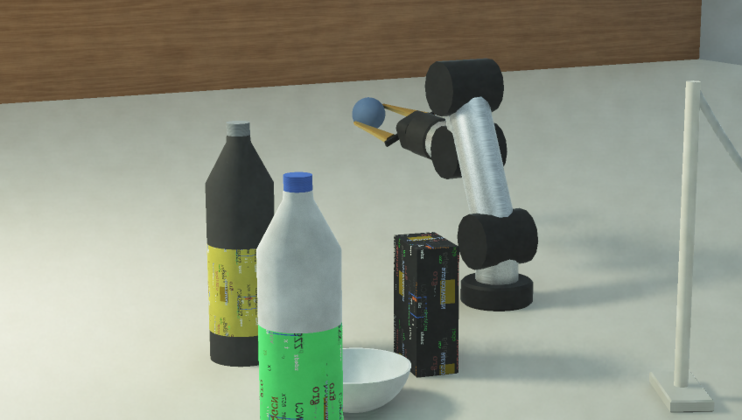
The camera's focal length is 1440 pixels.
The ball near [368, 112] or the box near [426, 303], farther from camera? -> I think the ball.
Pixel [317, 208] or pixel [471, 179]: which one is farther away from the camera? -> I think pixel [471, 179].
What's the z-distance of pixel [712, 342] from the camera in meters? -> Depth: 1.95m.
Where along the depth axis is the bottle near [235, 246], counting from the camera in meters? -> 1.82m from the camera.
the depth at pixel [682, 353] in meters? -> It's about 1.71m away.
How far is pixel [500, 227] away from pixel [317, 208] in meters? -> 0.66m or so.
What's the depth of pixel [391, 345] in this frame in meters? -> About 1.94m from the camera.
